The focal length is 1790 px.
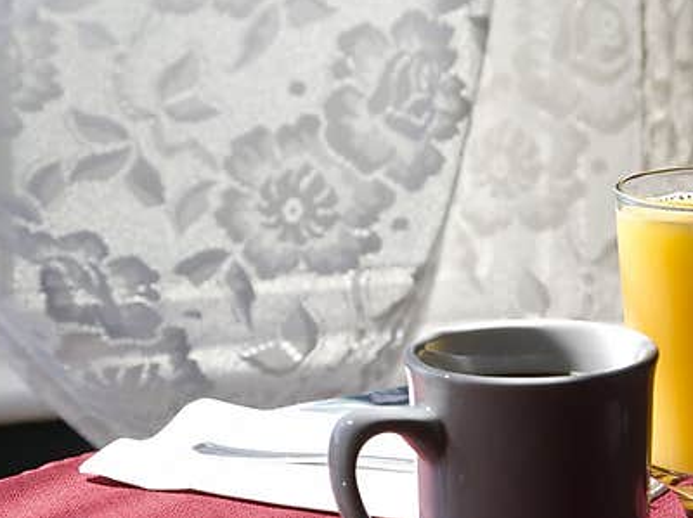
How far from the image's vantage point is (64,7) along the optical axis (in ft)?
5.51

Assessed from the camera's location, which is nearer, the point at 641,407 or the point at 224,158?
the point at 641,407

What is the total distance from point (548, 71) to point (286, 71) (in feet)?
1.02

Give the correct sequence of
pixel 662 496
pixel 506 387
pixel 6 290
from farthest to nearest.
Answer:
pixel 6 290 > pixel 662 496 > pixel 506 387

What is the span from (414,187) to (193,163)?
23cm

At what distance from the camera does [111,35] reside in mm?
1700

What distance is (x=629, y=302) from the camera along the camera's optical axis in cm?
75

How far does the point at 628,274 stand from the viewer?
2.46ft

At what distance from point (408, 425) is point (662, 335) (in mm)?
148

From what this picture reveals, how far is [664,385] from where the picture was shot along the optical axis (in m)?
0.73

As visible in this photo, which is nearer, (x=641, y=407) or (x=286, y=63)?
(x=641, y=407)

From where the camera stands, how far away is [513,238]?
6.36 feet

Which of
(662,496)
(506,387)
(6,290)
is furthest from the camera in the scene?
(6,290)

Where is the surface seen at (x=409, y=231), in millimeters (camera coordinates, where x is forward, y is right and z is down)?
(1815, 64, -28)

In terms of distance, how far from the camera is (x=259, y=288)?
1781mm

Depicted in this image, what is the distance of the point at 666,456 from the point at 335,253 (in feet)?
3.49

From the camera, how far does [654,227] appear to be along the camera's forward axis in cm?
72

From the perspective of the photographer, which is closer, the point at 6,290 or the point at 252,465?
the point at 252,465

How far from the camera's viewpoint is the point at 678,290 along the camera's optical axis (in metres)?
0.72

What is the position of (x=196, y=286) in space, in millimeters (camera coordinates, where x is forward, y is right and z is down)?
(1767, -148, 27)

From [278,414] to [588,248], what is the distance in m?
1.03

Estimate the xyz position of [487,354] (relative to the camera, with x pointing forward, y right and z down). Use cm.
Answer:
(69, 5, 4)

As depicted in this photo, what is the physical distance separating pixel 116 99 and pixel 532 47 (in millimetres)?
465
